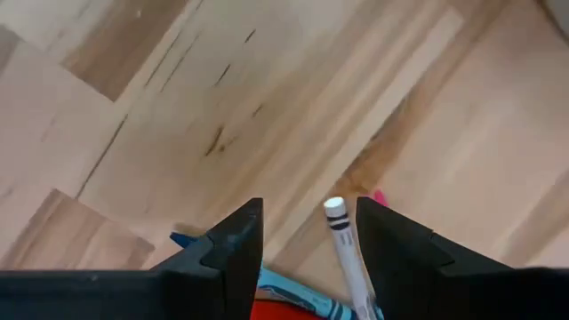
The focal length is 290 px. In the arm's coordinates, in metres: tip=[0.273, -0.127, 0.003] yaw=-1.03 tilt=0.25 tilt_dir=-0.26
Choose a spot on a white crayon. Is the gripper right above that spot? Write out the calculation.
White crayon: pixel (334, 204)
Spot straight below the gripper: (303, 200)
Gap right in the image ≈ 0.014 m
Gap up in the image ≈ -0.002 m
Image right, in the arm's axes = (cos(yaw), sin(yaw)) = (cos(-1.03), sin(-1.03)) = (0.515, -0.857)
Image up, in the arm's axes = (-sin(yaw), cos(yaw)) = (0.857, 0.515)
Move = gap right × image right + gap up × image up = 0.014 × (0.515, -0.857) + (-0.002) × (0.857, 0.515) = (0.005, -0.013) m
Target = tip + move = (0.273, -0.127) + (0.005, -0.013) = (0.278, -0.140) m
Length of the move = √(0.005² + (-0.013)²) = 0.014 m
Lined up (within 0.02 m)? 0.014 < 0.02, so yes
